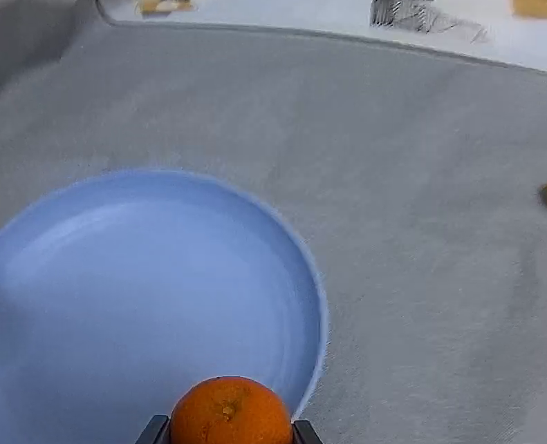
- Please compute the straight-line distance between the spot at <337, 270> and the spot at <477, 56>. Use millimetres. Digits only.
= 287
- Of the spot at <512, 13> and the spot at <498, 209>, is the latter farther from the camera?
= nope
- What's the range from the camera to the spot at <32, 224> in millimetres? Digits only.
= 282
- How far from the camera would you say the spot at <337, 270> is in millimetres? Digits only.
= 288
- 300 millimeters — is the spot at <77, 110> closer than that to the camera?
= nope
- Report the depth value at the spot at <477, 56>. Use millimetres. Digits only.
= 442
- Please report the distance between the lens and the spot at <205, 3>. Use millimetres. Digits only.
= 512
